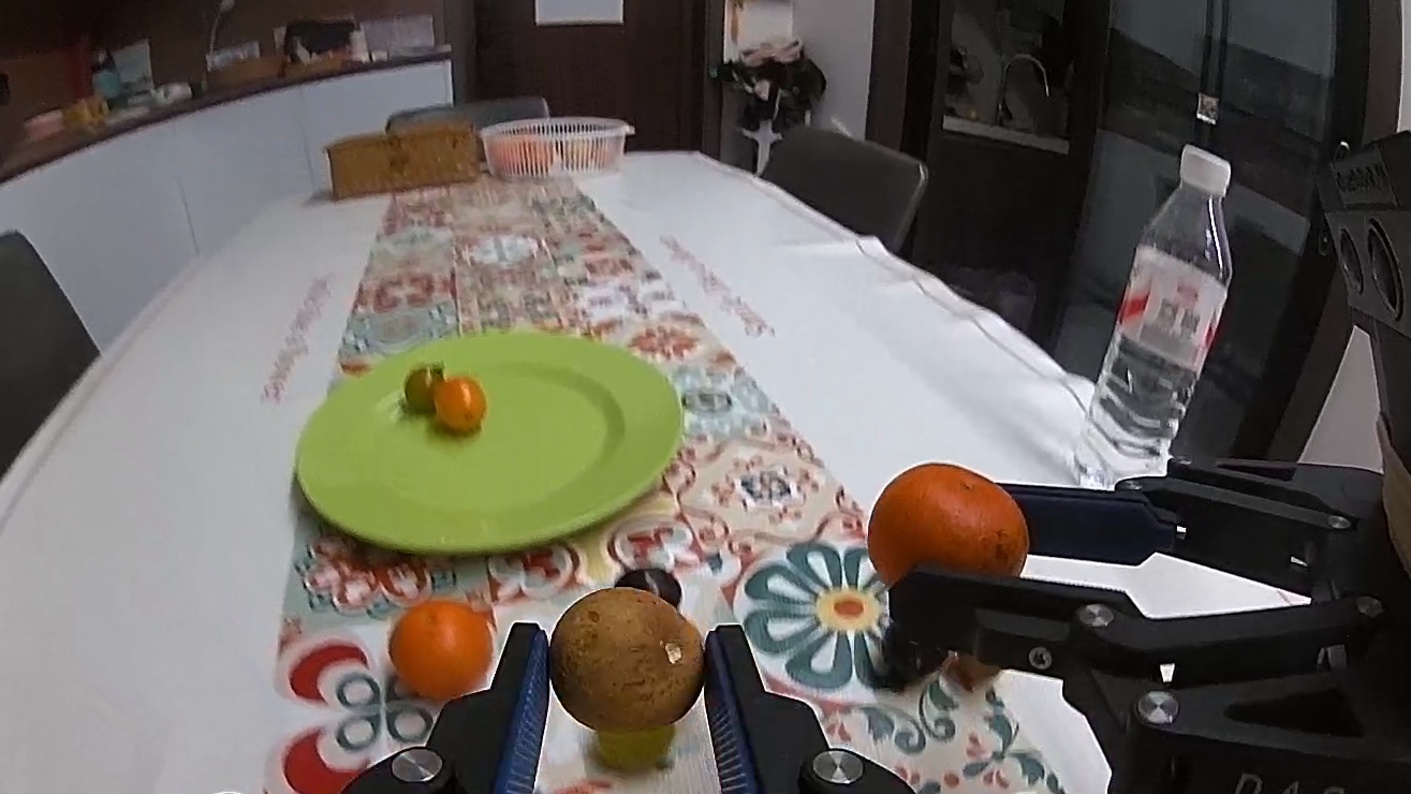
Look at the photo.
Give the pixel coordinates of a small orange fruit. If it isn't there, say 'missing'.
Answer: x=458, y=402
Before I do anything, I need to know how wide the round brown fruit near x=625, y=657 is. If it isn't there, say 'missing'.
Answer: 2.6 centimetres
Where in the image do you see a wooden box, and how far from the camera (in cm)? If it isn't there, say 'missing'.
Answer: x=401, y=161, 93.8 centimetres
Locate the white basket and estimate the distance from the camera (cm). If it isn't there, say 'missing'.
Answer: x=555, y=145, 94.0 centimetres
